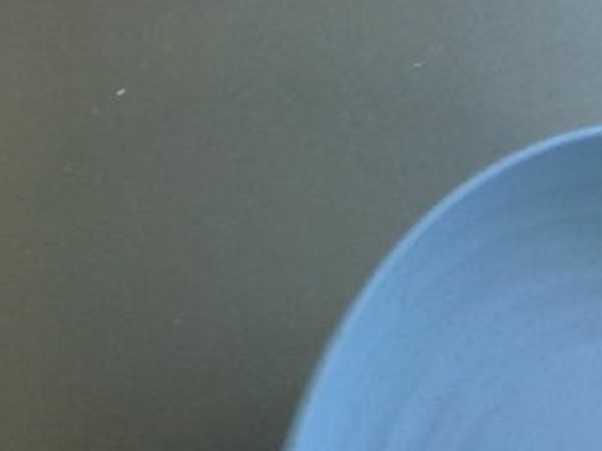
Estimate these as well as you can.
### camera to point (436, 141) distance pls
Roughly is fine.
~28 cm

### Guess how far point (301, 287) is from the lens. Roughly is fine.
~25 cm

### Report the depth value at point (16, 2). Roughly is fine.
~23 cm

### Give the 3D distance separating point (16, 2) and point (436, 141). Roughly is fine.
~13 cm

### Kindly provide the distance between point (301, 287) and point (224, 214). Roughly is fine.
~3 cm

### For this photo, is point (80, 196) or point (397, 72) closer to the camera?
point (80, 196)

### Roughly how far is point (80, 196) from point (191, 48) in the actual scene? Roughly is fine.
~5 cm

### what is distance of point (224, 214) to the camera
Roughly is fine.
~25 cm

